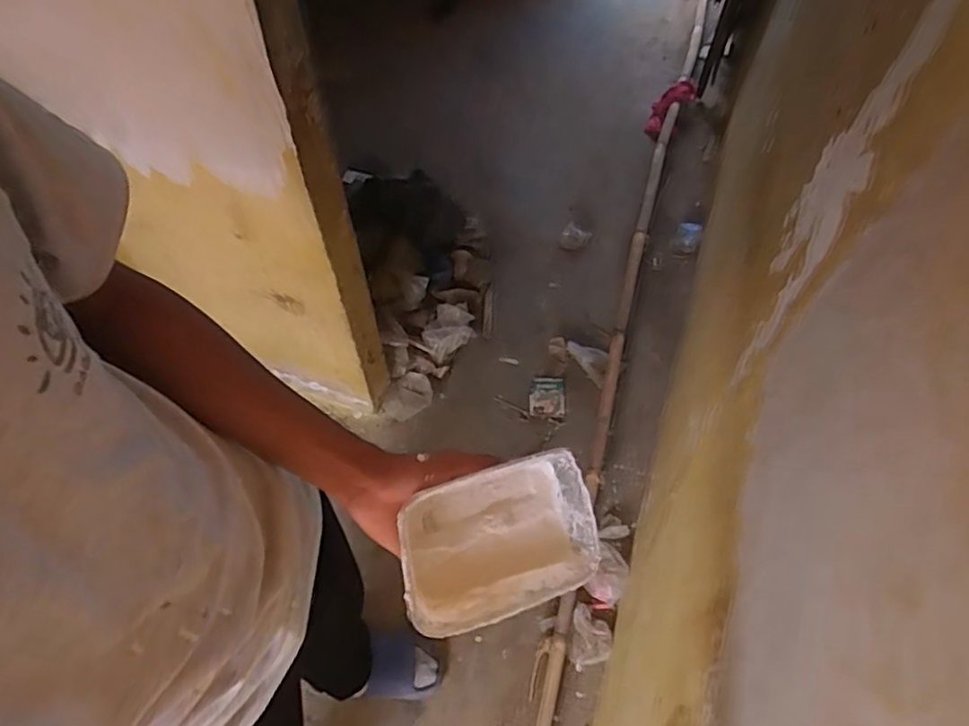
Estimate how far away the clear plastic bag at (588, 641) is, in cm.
131.3
